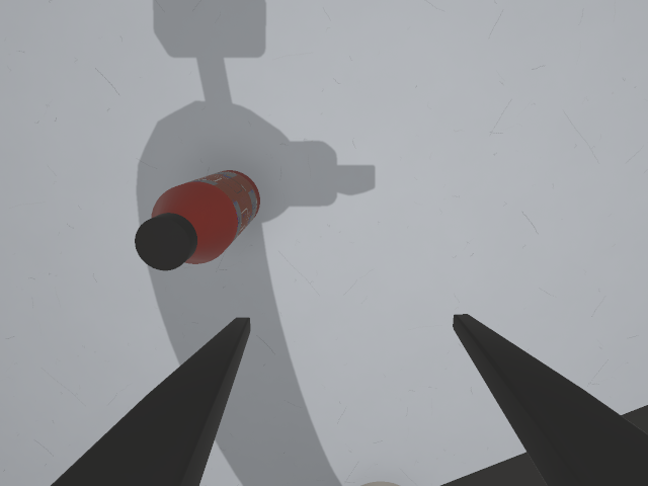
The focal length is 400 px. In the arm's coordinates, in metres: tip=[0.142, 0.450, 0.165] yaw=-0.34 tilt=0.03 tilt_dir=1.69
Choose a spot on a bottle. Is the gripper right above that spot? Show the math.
Bottle: at (197, 220)
Spot straight below the gripper: (338, 215)
Gap right in the picture ≈ -0.086 m
Gap up in the picture ≈ 0.025 m
Picture right, in the arm's axes = (cos(yaw), sin(yaw)) = (cos(-0.34), sin(-0.34)) = (0.943, -0.333)
Picture up, in the arm's axes = (-sin(yaw), cos(yaw)) = (0.333, 0.943)
Move = gap right · picture right + gap up · picture up = -0.086 · (0.943, -0.333) + 0.025 · (0.333, 0.943) = (-0.073, 0.052) m
Target = tip + move = (0.142, 0.450) + (-0.073, 0.052) = (0.069, 0.502) m
Length of the move = √((-0.073)² + 0.052²) = 0.090 m
Lined up (within 0.02 m)? 0.090 ≥ 0.02, so no
